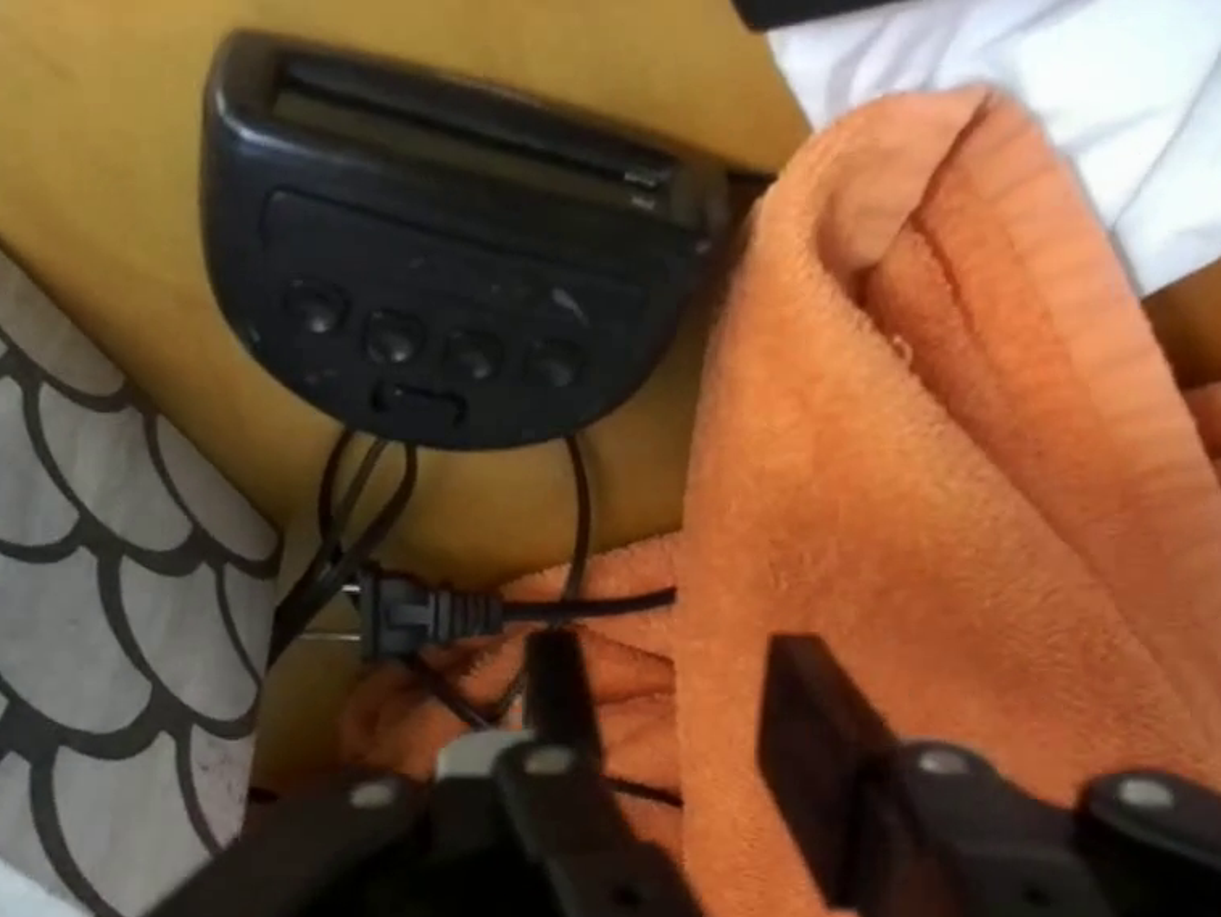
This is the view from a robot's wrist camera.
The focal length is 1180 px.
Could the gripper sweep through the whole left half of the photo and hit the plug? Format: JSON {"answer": "yes"}
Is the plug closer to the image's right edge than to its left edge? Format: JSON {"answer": "no"}
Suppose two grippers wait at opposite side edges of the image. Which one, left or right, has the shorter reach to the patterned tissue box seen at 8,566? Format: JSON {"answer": "left"}
